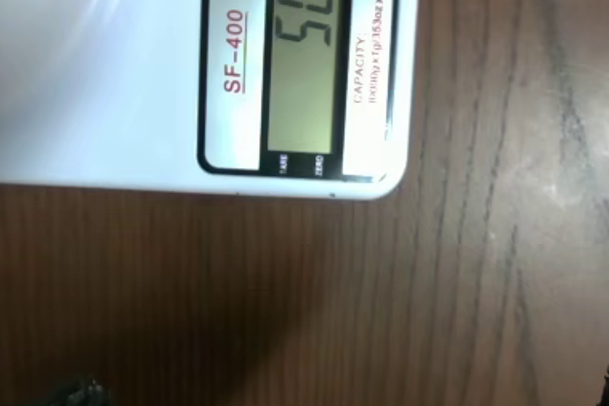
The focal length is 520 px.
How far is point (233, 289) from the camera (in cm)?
17.5
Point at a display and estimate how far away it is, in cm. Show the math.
Pixel: (306, 5)
Edges: (270, 57), (336, 62)
Apparent size = sqrt((336 - 270)^2 + (62 - 57)^2) = 66 px
Physical size: about 1.9 cm
Distance from the camera = focal length * physical size / apparent size = 520 * 1.9 / 66 = 15.0 cm
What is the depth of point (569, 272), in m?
0.189
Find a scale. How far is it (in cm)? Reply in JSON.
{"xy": [149, 63], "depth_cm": 14.0}
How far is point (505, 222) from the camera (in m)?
0.184
